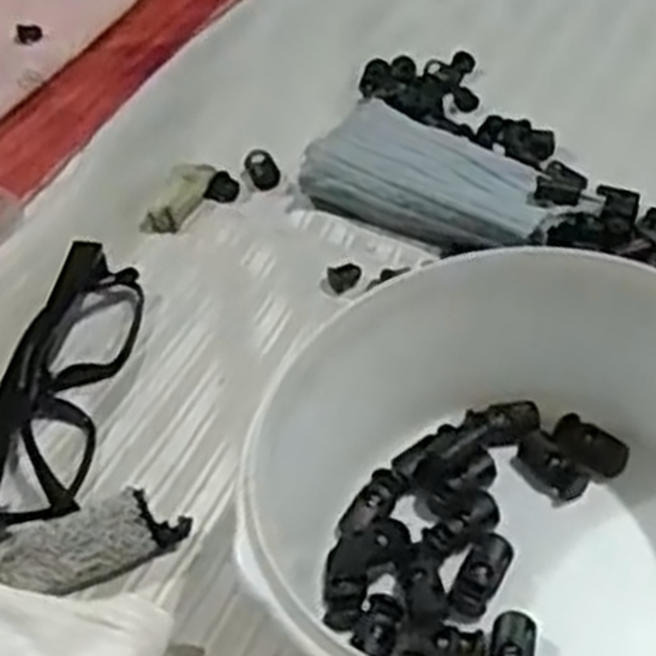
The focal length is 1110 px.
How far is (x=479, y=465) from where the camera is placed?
38.7cm

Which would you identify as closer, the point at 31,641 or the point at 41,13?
the point at 31,641

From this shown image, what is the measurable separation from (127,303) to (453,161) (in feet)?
0.500

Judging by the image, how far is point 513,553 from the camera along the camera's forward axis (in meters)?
0.362

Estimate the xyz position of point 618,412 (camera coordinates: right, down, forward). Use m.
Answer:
(0.103, 0.030, 0.385)

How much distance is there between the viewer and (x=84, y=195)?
0.537 meters

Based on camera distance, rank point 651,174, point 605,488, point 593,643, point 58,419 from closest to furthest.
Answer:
point 593,643 → point 605,488 → point 58,419 → point 651,174

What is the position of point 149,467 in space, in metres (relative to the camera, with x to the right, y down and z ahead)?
(-0.067, 0.052, 0.427)

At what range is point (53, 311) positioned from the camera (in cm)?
46.9

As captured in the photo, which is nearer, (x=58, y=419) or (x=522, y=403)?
(x=522, y=403)

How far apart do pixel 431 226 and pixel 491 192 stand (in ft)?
0.107

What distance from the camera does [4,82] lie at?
64.5 centimetres

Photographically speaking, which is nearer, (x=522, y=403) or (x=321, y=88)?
(x=522, y=403)

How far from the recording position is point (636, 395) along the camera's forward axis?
1.234 ft

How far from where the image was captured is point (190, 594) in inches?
15.06

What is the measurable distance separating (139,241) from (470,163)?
156mm

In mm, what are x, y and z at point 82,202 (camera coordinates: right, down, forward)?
(-113, -59, 532)

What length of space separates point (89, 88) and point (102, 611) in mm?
368

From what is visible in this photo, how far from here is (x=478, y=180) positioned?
18.40 inches

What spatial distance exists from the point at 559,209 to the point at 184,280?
167mm

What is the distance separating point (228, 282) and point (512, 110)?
0.175 m

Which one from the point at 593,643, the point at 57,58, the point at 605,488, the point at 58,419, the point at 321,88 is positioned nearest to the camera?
the point at 593,643

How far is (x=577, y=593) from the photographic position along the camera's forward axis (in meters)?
0.352
